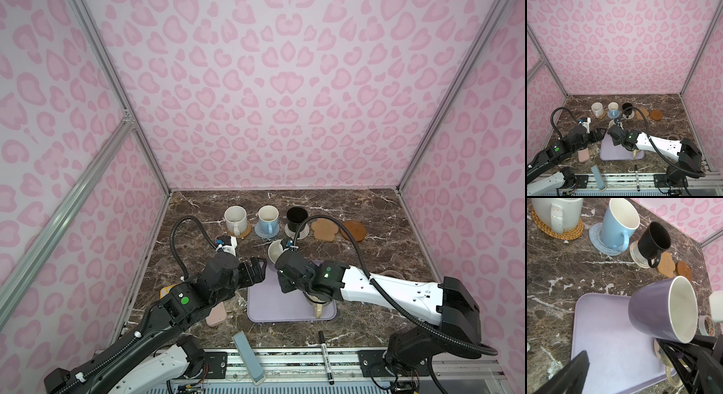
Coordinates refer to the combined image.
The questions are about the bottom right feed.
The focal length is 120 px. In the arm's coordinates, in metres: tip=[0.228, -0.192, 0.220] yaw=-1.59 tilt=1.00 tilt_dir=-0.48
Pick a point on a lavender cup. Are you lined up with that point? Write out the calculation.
Lavender cup: at (653, 311)
Going straight down, the gripper lands at: (585, 348)
Offset right in the image ~ 0.039 m
Offset up in the image ~ 0.047 m
Image right, in the arm's axes = (cos(yaw), sin(yaw)) = (cos(-1.59), sin(-1.59)) = (-0.019, -1.000)
Image up, in the arm's axes = (-sin(yaw), cos(yaw)) = (1.000, -0.019)
Move = offset right * image right + offset up * image up = 0.039 * (-0.019, -1.000) + 0.047 * (1.000, -0.019) = (0.046, -0.040) m
New position = tip + move = (0.228, -0.192) + (0.046, -0.040) = (0.274, -0.232) m
Length of the move = sqrt(0.046**2 + (-0.040)**2) = 0.061 m
Lined up (within 0.02 m)? 0.061 >= 0.02, so no
